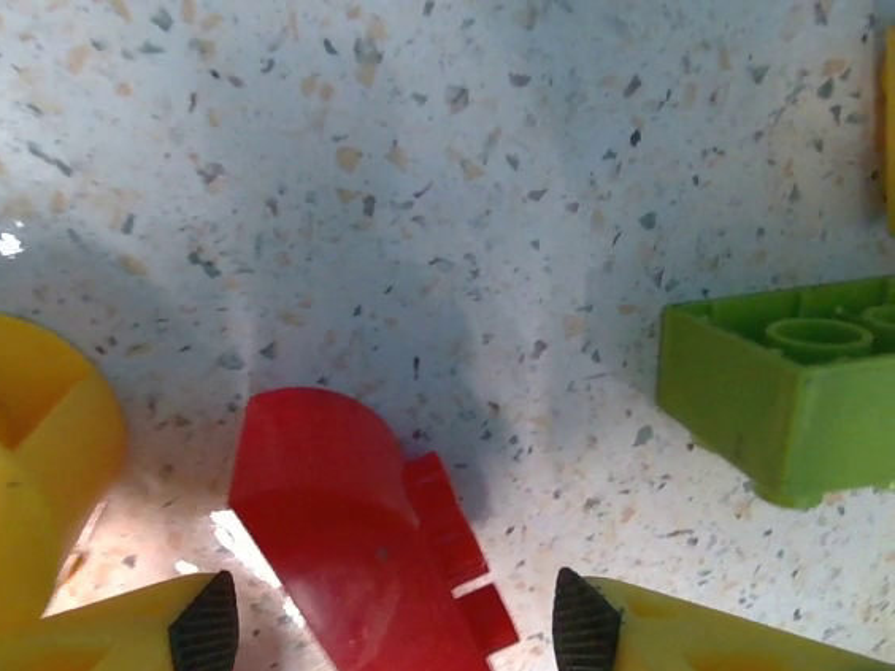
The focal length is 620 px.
Q1. How far am I from the curved red lego at <357, 555>, measured at the fingertips?
(a) 0.035 meters (b) 0.021 meters
A1. (b) 0.021 meters

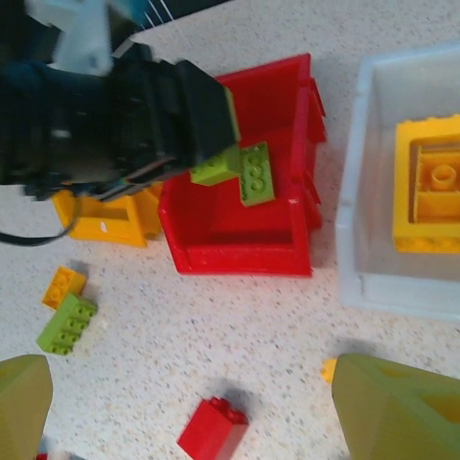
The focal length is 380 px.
Q2. How far am I from the yellow-orange bin at <107, 222>, measured at the fingertips?
(a) 0.147 meters (b) 0.068 meters (c) 0.031 meters (d) 0.318 meters
A2. (d) 0.318 meters

